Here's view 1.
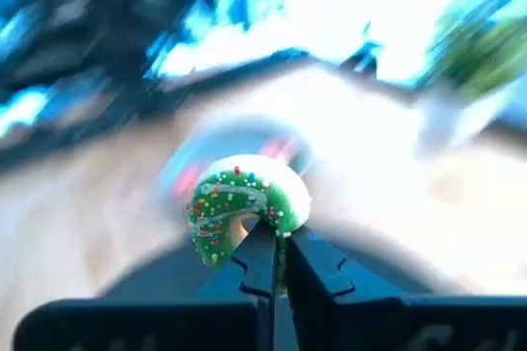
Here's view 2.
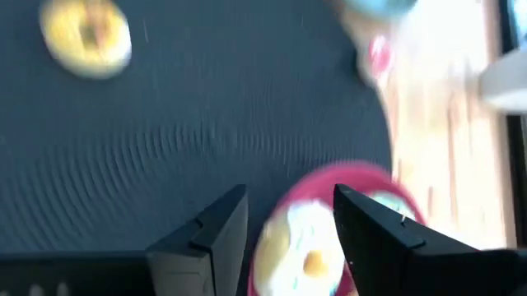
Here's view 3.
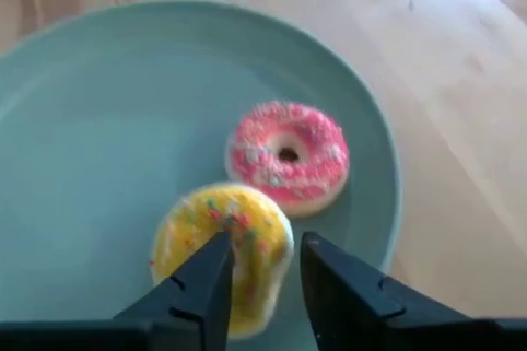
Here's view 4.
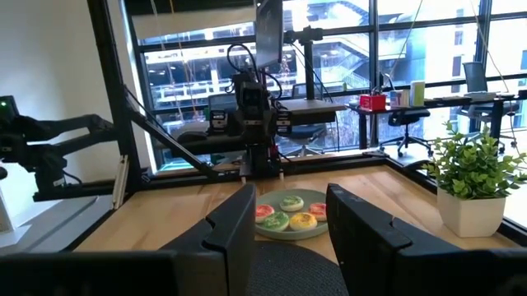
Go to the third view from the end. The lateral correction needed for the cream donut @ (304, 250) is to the right.
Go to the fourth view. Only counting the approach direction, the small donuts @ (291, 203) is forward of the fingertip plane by 38 centimeters.
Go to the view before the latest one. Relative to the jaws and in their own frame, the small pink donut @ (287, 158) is 1 centimeter right, 2 centimeters up and 4 centimeters forward.
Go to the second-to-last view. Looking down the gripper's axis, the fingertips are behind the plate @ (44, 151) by 5 centimeters.
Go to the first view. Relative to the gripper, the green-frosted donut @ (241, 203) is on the left.
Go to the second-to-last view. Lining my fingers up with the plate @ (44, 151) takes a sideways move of 9 centimeters left.
